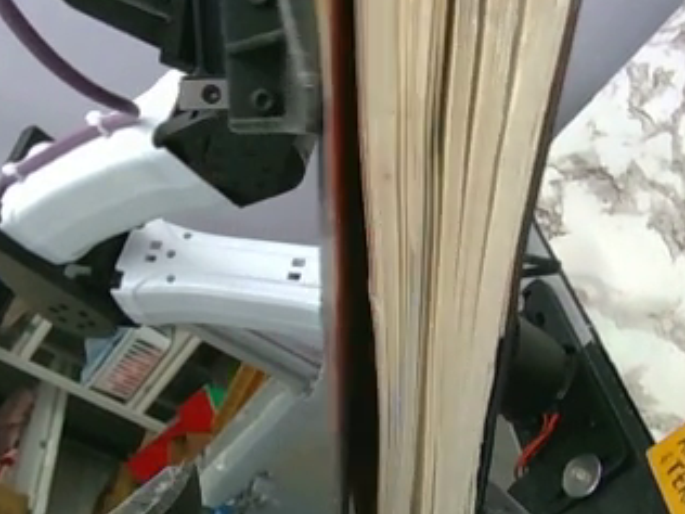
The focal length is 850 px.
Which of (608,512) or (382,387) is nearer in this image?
(382,387)

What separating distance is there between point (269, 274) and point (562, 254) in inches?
9.89

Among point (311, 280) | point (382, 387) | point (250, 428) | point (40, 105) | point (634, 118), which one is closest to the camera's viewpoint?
point (382, 387)

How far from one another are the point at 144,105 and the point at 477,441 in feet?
1.23

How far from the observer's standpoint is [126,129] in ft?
1.50

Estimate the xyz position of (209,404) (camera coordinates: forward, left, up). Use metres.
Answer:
(2.583, 0.409, -0.454)

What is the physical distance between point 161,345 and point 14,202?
208.6 centimetres

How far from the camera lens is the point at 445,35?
0.313 feet

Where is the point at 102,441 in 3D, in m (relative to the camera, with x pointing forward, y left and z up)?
(2.946, 0.844, -0.649)

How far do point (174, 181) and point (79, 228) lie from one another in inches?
3.99

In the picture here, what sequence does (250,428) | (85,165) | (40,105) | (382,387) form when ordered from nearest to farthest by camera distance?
(382,387) < (85,165) < (40,105) < (250,428)

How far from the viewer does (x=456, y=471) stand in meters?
0.11

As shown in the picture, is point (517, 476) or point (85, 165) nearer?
point (85, 165)

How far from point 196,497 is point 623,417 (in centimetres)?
43.9

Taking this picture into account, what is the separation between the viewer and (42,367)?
2.61m

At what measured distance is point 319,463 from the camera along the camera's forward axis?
80.7cm

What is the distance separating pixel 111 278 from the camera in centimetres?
57.4

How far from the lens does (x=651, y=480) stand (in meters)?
0.48

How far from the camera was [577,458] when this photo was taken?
53.4 cm

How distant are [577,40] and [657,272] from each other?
27.3 centimetres

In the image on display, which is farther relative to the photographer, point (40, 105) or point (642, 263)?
point (40, 105)

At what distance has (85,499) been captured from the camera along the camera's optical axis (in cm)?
280.8

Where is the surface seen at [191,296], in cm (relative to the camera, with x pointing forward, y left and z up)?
(55.8, 9.8, -2.6)
